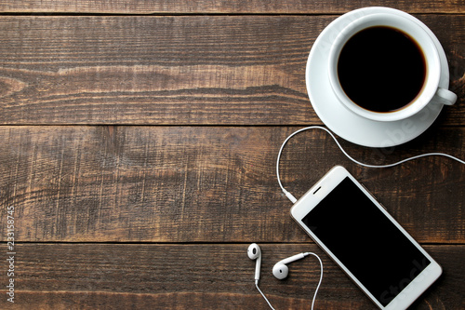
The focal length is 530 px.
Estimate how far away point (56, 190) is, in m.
0.558
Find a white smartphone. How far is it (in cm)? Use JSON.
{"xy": [365, 240], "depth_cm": 53.6}
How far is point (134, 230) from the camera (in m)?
0.554
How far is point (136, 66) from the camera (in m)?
0.554
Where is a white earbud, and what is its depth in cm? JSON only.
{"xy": [255, 256], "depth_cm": 53.8}
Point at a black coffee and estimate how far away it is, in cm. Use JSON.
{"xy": [381, 69], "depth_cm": 49.2}
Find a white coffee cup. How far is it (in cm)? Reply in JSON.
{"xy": [430, 60], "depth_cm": 48.0}
